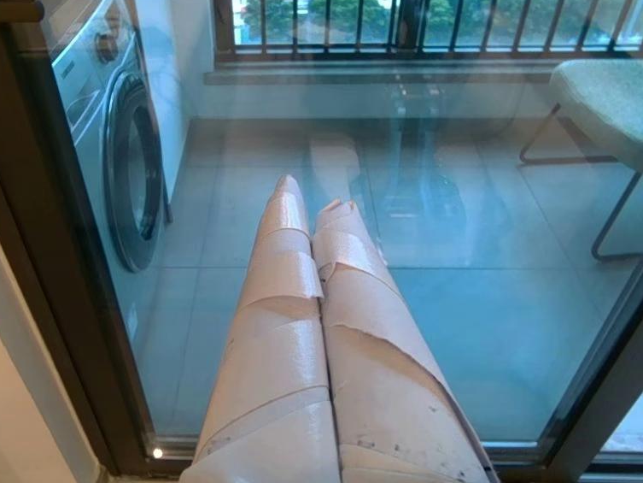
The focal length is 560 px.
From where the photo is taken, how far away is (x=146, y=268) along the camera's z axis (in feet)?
2.819

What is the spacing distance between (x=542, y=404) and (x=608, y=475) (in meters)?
0.312

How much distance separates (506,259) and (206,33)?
21.61 inches

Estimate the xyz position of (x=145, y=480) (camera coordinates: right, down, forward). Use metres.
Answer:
(-0.400, 0.543, 1.198)

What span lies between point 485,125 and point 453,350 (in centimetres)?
45.8

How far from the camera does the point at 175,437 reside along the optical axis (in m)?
1.192

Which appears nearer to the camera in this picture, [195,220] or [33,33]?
[33,33]

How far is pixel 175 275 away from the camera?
2.872ft

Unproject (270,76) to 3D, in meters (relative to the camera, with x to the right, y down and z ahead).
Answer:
(-0.064, -0.198, 0.673)

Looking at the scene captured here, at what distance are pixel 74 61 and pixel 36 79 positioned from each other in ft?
0.165

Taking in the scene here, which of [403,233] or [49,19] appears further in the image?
[403,233]

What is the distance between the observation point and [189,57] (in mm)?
649

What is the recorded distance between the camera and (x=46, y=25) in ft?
1.987

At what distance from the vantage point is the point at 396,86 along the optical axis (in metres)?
0.688

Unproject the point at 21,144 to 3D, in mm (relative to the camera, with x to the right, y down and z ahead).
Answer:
(-360, -117, 632)

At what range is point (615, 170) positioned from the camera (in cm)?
77.3

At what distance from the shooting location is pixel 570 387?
1.064 meters

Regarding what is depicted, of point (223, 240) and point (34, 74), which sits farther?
point (223, 240)

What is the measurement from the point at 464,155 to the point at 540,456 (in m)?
0.784

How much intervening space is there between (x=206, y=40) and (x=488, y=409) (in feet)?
2.972

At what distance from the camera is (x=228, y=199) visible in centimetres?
78.8
